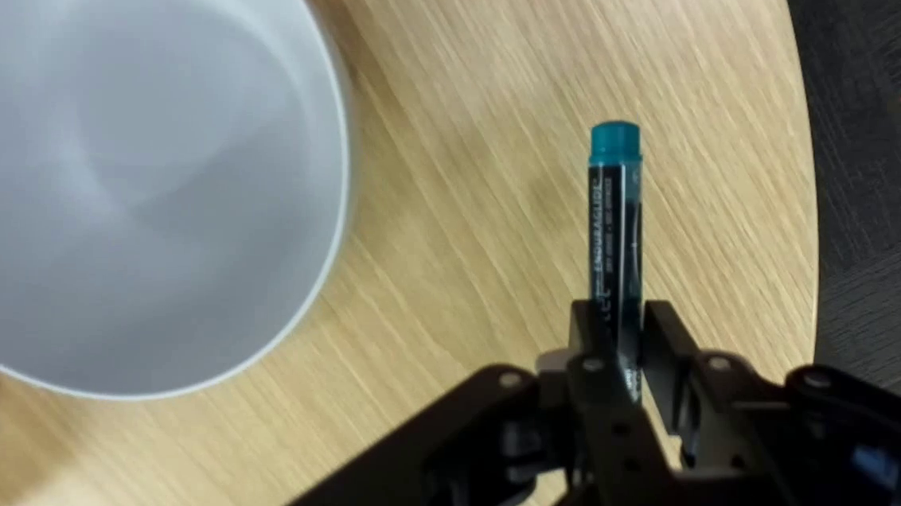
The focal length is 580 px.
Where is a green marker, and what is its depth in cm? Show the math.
Pixel: (614, 171)
Endpoints: (590, 261), (641, 261)
Span in pixels = 641 - 590 = 51 px
Actual span ~ 1.4 cm
Depth = focal length * actual span / span in pixels = 580 * 1.4 / 51 = 15.9 cm
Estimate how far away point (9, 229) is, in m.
0.22
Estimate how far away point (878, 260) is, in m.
0.97
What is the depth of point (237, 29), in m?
0.22
